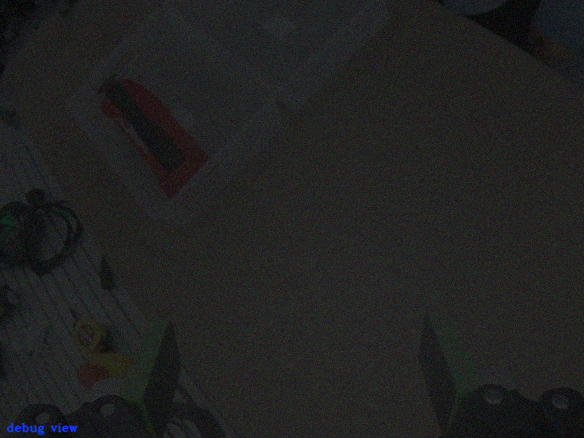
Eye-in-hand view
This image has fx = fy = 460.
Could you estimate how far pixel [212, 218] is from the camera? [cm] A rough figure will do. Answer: Depth: 59 cm.
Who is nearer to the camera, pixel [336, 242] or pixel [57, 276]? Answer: I'd say pixel [336, 242].
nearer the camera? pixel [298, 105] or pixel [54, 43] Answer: Pixel [298, 105] is closest.
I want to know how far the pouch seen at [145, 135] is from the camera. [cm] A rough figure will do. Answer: About 53 cm.
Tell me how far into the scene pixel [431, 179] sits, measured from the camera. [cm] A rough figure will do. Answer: 52 cm or so.
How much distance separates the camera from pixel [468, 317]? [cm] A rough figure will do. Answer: That's 46 cm.
